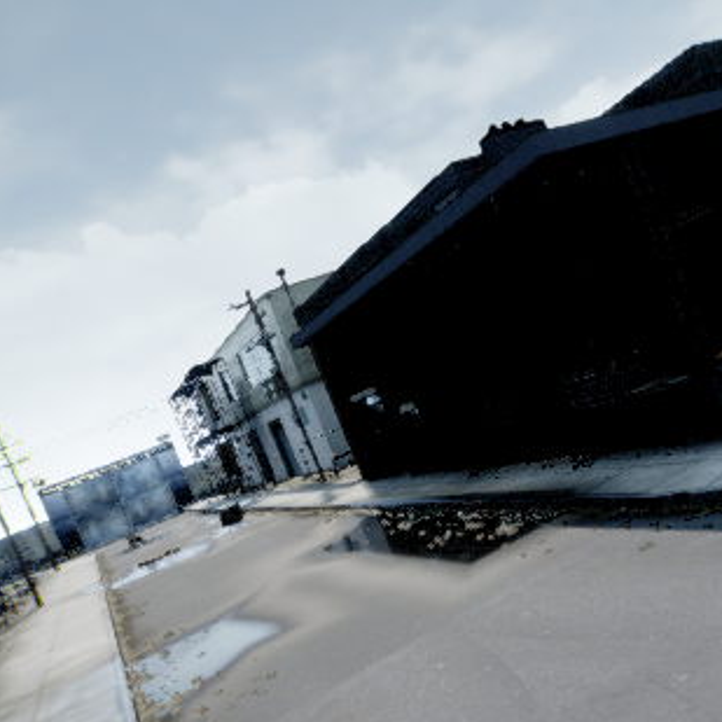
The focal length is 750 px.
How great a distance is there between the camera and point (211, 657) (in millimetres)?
12720

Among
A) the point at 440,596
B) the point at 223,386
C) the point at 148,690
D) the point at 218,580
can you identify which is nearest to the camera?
the point at 440,596

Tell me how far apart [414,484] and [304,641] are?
11419 mm

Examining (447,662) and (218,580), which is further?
(218,580)

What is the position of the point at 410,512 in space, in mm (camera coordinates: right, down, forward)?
(1321, 4008, 19043)

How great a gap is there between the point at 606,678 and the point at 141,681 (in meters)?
9.43

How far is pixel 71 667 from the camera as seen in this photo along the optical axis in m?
15.9

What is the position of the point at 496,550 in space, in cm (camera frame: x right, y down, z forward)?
(228, 319, 1204)

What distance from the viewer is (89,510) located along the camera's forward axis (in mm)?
67576

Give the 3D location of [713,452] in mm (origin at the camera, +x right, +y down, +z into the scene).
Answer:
(5870, 1541, 11746)

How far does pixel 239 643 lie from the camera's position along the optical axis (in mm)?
12882

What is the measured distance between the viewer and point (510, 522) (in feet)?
44.4

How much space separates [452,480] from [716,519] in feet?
37.8

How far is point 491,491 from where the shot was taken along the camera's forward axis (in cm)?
1625

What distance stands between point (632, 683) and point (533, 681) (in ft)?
3.61

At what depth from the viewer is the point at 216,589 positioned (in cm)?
1937

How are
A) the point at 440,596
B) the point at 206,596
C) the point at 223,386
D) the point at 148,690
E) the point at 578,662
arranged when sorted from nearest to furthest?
the point at 578,662
the point at 440,596
the point at 148,690
the point at 206,596
the point at 223,386

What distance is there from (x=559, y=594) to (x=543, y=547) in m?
2.29

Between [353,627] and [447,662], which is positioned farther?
[353,627]

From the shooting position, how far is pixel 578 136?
41.3 ft

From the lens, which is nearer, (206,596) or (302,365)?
(206,596)

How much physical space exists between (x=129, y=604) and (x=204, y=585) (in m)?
3.73

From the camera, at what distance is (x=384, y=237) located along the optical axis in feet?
68.7
